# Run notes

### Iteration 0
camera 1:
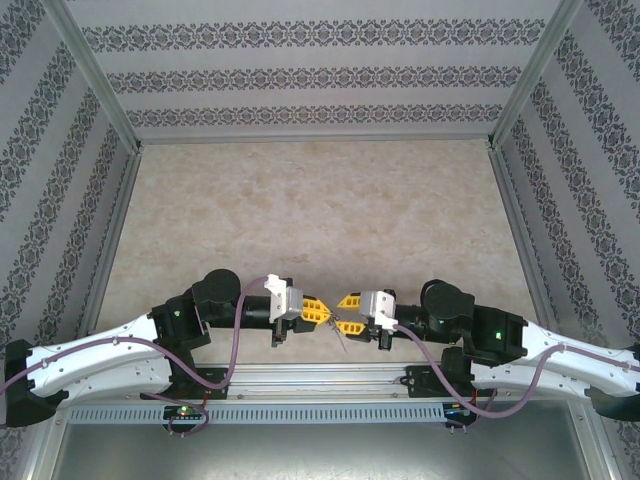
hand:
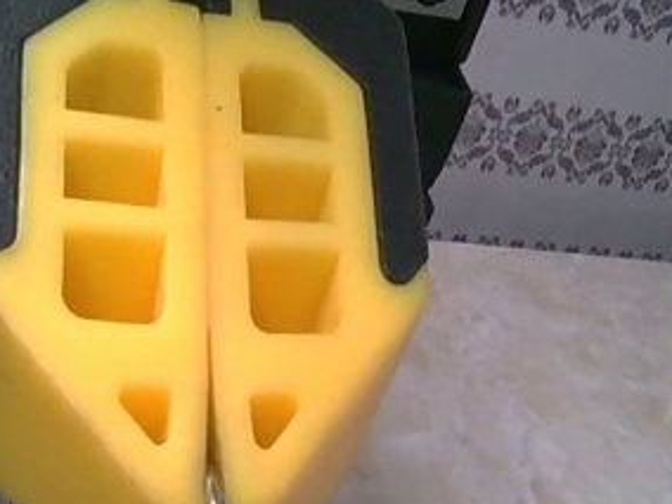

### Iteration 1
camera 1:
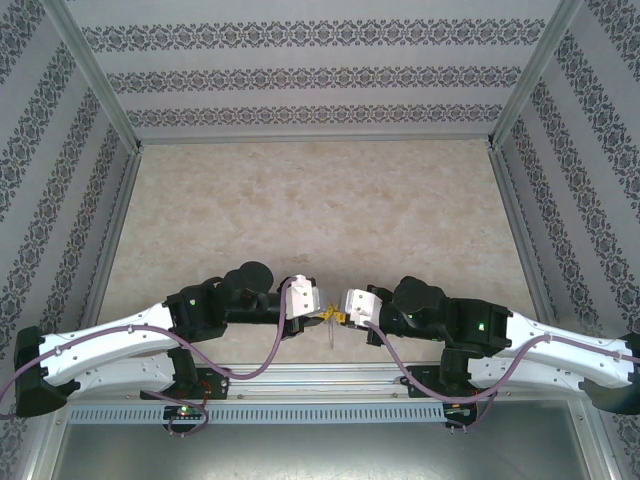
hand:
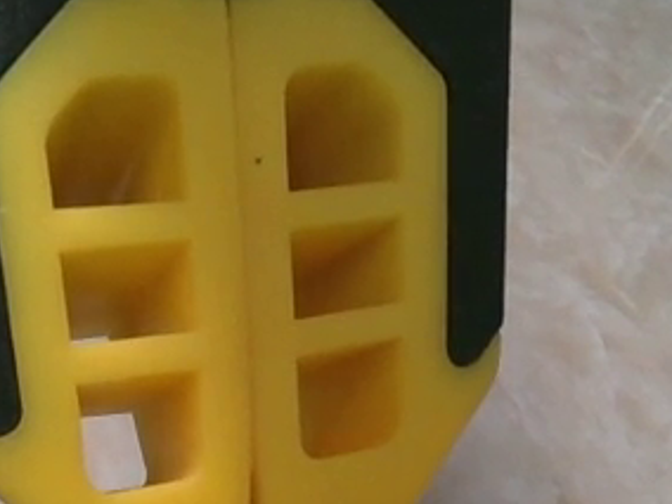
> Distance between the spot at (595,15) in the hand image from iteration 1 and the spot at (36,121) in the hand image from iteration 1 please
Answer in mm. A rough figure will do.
703
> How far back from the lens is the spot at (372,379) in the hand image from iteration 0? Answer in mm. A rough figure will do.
97
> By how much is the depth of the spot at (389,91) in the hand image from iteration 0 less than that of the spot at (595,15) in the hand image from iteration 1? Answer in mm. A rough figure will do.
607
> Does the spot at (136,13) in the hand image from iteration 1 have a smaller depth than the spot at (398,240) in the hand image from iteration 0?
Yes
